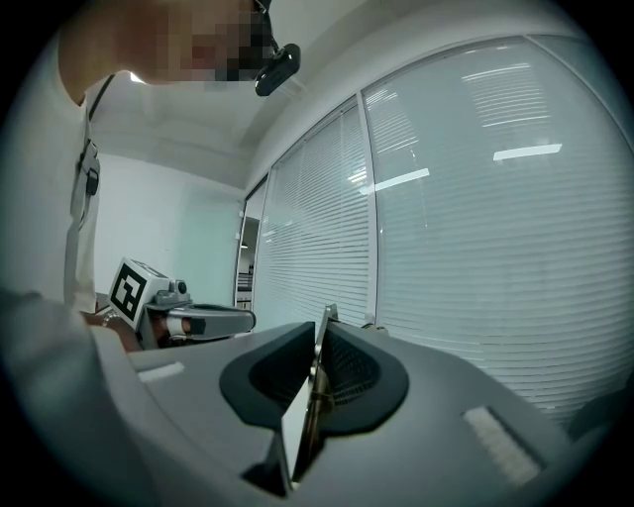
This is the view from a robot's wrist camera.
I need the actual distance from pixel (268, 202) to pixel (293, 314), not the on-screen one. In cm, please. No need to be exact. Best guess: 102 cm.
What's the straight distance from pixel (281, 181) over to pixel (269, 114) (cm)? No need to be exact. Around 153 cm.
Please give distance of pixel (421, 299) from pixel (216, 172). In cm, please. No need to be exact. Straight line: 278 cm.
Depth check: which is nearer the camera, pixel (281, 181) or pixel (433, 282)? Pretty sure it's pixel (433, 282).
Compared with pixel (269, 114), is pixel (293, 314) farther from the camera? no
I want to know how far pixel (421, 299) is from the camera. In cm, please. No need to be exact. That's 36 cm.
